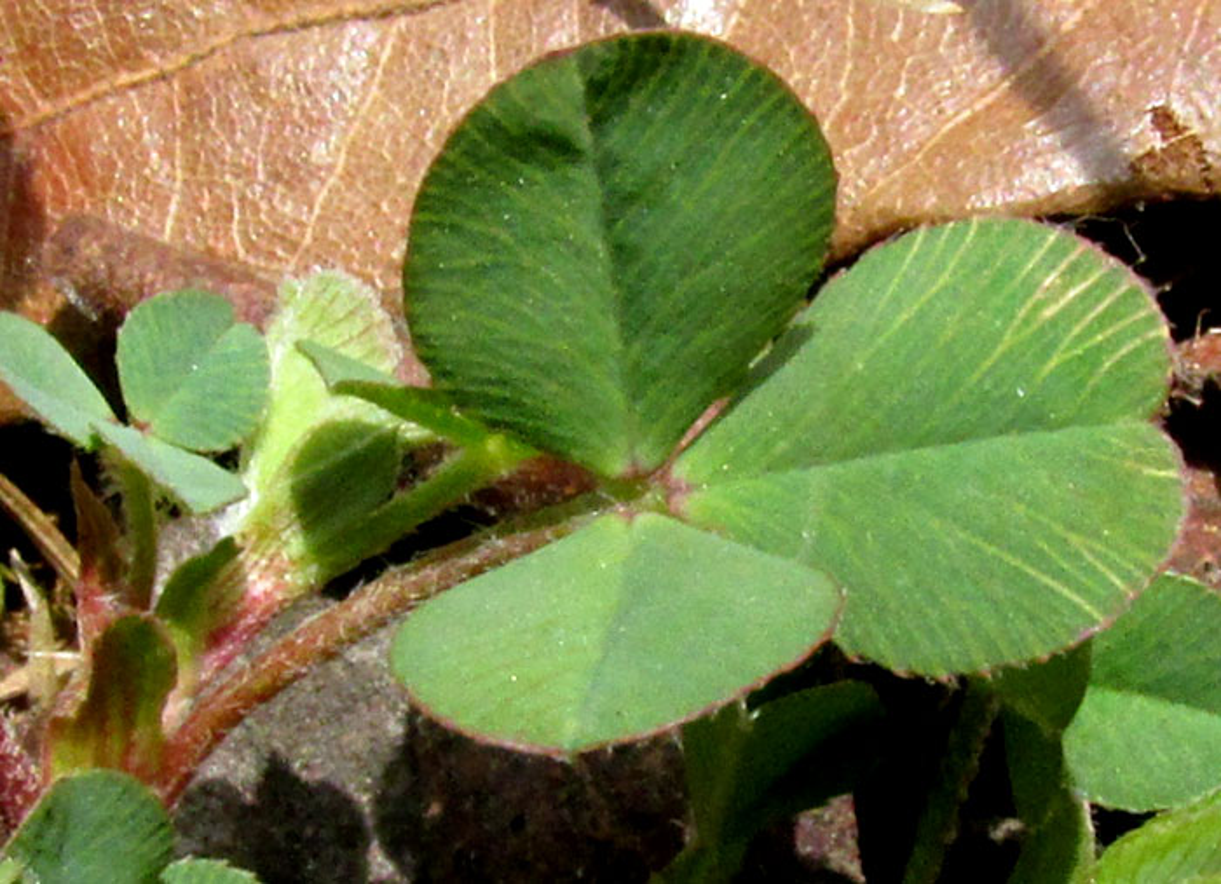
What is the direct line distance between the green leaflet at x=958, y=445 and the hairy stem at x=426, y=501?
Roughly 1.4 cm.

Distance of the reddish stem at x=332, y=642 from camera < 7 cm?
Yes.

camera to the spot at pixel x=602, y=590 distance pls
Roughly 4.5 cm.

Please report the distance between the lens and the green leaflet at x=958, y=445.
Roughly 4.6 cm.

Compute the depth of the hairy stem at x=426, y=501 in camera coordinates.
Roughly 5.5 cm.

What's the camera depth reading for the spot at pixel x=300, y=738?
Roughly 6.0 cm.

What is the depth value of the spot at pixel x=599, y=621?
Roughly 4.4 cm.

